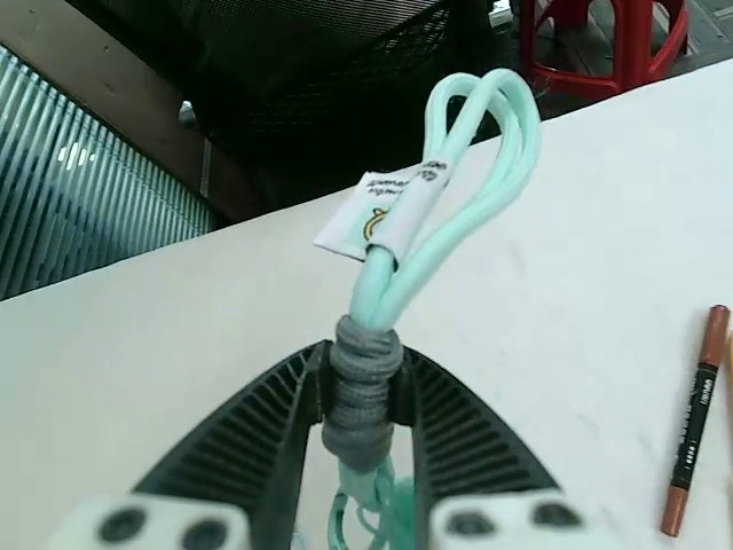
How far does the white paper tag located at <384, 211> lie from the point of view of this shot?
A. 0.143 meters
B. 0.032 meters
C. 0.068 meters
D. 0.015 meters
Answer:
A
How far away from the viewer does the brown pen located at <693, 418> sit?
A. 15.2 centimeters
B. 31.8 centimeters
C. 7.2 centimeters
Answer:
B
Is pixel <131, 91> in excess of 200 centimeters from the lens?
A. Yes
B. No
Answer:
B
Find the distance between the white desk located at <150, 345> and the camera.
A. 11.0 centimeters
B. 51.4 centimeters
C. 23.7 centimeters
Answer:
B
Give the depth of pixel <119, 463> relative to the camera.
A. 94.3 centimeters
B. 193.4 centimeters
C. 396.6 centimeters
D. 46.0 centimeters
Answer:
D
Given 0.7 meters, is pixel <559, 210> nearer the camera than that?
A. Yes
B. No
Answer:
A
